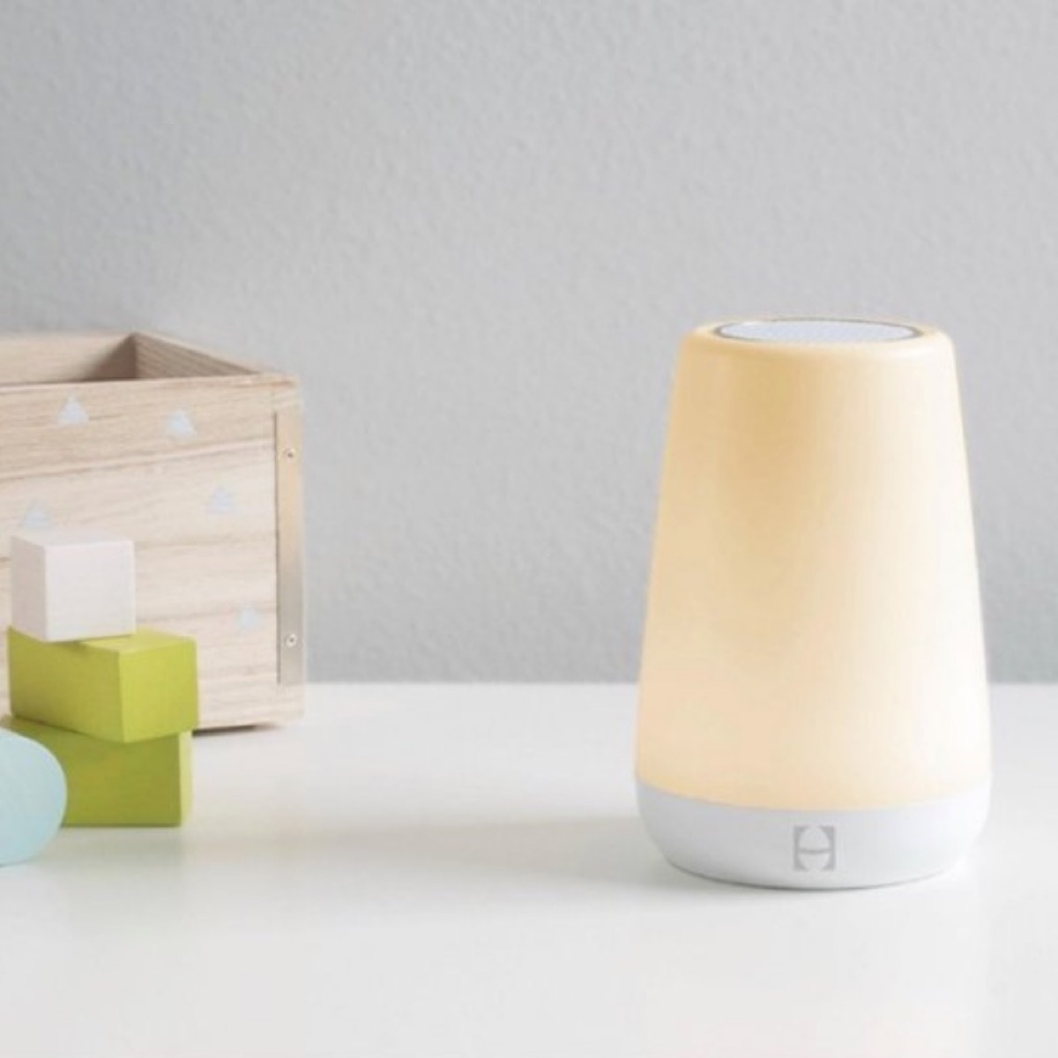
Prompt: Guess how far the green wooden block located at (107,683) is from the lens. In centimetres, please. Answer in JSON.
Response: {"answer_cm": 102.2}

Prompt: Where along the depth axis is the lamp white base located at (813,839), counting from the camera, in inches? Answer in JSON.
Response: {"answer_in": 38.1}

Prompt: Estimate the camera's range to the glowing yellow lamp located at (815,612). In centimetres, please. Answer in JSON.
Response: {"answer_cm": 95.6}

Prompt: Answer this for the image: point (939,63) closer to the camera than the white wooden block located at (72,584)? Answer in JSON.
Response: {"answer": false}

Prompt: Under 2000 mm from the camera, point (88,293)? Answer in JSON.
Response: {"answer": true}

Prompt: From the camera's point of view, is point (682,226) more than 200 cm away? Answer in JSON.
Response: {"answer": false}

